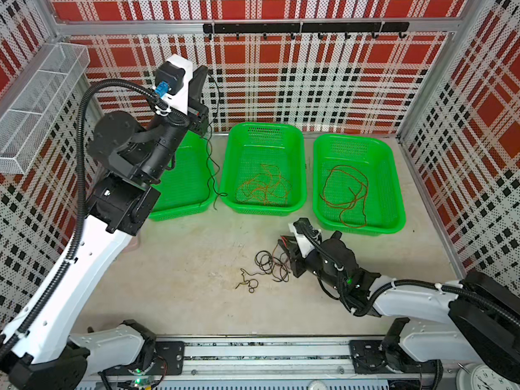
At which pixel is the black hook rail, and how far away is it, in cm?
(238, 29), 89.7 cm
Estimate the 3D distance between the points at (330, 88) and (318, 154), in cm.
25.2
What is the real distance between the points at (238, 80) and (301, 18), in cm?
29.6
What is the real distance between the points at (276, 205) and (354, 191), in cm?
27.3
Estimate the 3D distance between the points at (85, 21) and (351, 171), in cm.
98.4
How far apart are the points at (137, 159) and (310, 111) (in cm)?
92.4
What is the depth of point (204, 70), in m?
0.51
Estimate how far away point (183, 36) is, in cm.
95.8
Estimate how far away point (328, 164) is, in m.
1.14
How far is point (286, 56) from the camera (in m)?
1.02
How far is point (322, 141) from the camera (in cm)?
110.4
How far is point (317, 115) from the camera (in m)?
1.23
